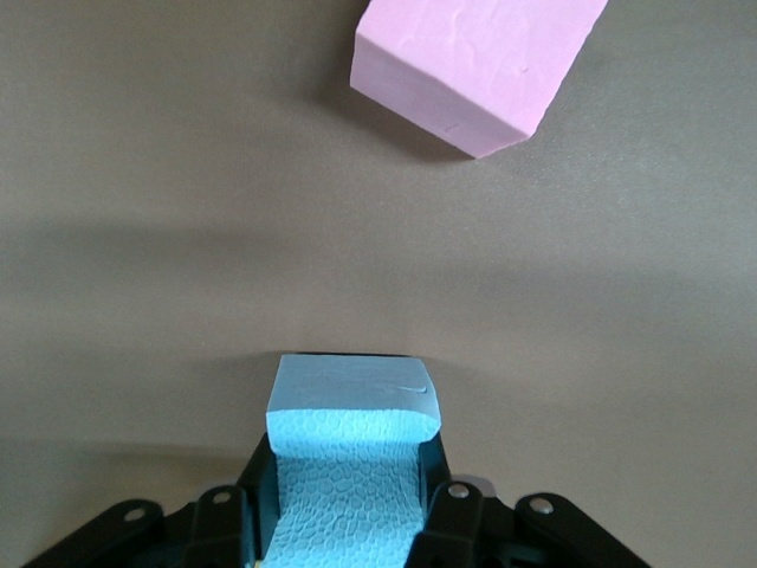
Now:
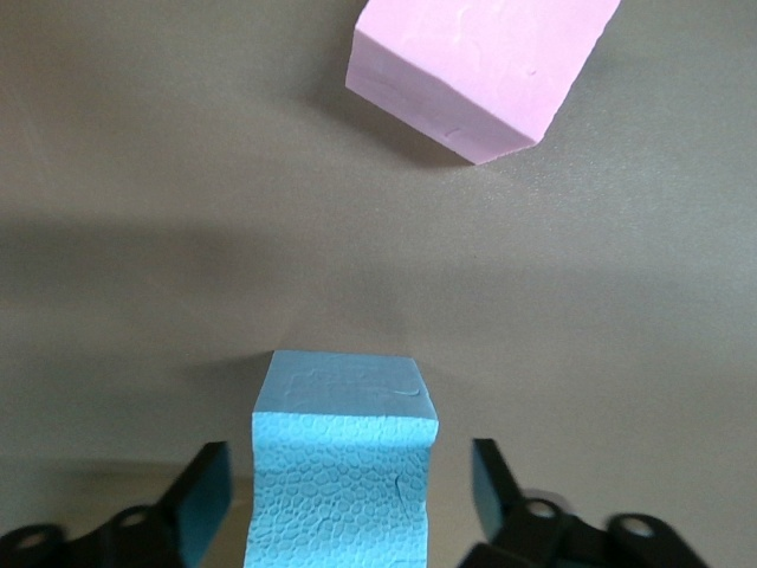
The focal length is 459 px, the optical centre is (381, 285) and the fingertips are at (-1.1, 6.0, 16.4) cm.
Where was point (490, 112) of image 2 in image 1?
[485, 109]
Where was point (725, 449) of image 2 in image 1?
[726, 433]
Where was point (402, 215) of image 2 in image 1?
[406, 209]
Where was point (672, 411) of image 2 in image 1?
[673, 396]
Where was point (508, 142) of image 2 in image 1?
[503, 137]
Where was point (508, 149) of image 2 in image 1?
[503, 143]
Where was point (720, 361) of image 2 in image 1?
[720, 347]
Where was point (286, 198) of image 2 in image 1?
[295, 193]
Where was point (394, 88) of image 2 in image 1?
[395, 87]
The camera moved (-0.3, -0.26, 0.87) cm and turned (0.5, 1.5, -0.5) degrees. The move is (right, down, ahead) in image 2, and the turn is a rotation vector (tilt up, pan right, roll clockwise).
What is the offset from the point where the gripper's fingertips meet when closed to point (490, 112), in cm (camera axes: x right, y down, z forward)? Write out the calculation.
In image 1: (485, 109)
Lens distortion: small
Without the rotation = (485, 109) rotated by (-0.5, -1.5, 0.5) degrees = (474, 115)
Parallax in x = 474 - 490 = -16 px
Pixels from centre = 474 - 381 = 93 px
Depth = (focal length · move right - pixels from centre · move ahead) / parallax = (459 · (-0.3) - 93 · 0.87) / (-16) = (-137.7 - 80.91) / (-16) = -218.61 / (-16) = 13.7 cm
Right of the camera = (x - centre x) · depth / focal length = (490 - 381) · 13.7 / 459 = 3.3 cm
Down from the camera = (y - centre y) · depth / focal length = (112 - 285) · 13.7 / 459 = -5.2 cm
From the fingertips = (right, down, depth) - fingertips = (3.3, -5.2, 13.7) - (-1.1, 6.0, 16.4) = (4.4, -11.2, -2.7) cm
Would closing now pinch that exact spot? no
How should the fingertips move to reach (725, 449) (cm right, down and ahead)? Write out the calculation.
In image 1: (726, 433)
Lens distortion: small
Without the rotation = (726, 433) rotated by (-0.5, -1.5, 0.5) degrees = (707, 437)
Parallax in x = 707 - 725 = -18 px
Pixels from centre = 707 - 381 = 326 px
Depth = (focal length · move right - pixels from centre · move ahead) / parallax = (459 · (-0.3) - 326 · 0.87) / (-18) = (-137.7 - 283.62) / (-18) = -421.32 / (-18) = 23.4 cm
Right of the camera ≈ 17.8 cm
Down from the camera ≈ 8.4 cm
From the fingertips = (right, down, depth) - fingertips = (17.8, 8.4, 23.4) - (-1.1, 6.0, 16.4) = (18.9, 2.4, 7.0) cm
Would closing now pinch that exact spot? no
